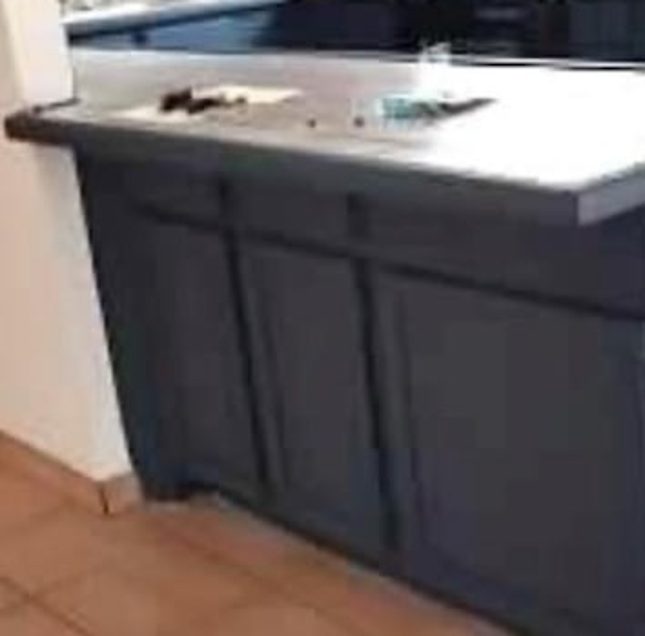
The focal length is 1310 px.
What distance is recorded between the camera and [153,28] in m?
4.45

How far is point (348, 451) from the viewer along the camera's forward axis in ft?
7.30

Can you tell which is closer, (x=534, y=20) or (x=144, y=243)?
(x=144, y=243)

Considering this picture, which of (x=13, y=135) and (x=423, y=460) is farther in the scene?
(x=13, y=135)

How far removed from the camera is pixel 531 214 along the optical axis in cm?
151

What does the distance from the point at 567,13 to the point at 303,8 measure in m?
1.19

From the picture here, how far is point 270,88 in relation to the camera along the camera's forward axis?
8.16ft

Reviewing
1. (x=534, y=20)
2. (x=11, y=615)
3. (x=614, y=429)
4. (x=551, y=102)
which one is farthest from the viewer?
(x=534, y=20)

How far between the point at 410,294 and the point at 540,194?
48 centimetres

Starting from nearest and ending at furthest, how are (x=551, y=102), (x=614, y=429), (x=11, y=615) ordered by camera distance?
1. (x=614, y=429)
2. (x=551, y=102)
3. (x=11, y=615)

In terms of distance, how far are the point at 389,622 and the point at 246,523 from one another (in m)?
0.52

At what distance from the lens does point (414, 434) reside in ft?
6.77

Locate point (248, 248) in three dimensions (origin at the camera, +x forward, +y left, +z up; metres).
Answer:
(2.26, 0.13, 0.12)

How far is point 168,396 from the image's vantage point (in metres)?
2.69

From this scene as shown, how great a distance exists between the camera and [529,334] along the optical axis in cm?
179

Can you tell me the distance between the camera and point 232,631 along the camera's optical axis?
2298mm

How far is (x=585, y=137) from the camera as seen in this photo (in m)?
1.73

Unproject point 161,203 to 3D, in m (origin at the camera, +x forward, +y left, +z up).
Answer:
(2.46, 0.30, 0.21)

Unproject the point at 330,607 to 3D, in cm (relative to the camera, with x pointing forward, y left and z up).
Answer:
(232, -1, -51)

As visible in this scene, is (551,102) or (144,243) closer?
(551,102)

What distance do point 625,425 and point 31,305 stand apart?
1474 mm

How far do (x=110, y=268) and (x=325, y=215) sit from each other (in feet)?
2.33

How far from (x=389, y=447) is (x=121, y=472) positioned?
867 mm
